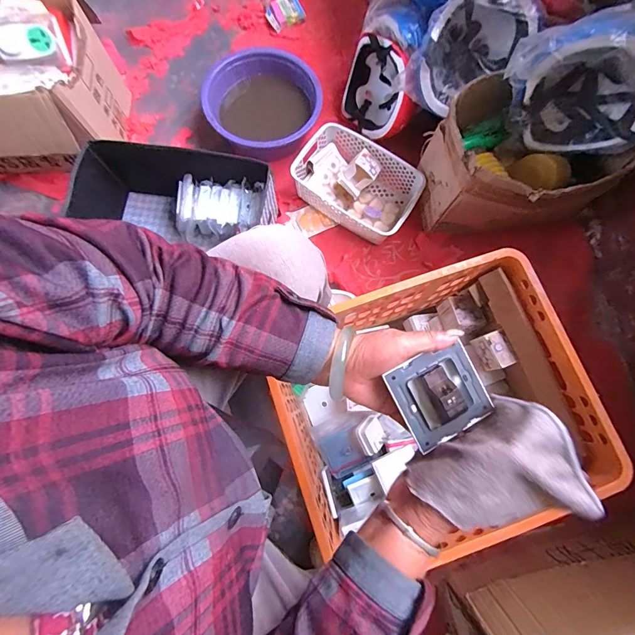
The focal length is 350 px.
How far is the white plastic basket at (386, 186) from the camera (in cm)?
88.6
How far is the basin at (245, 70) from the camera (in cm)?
92.5
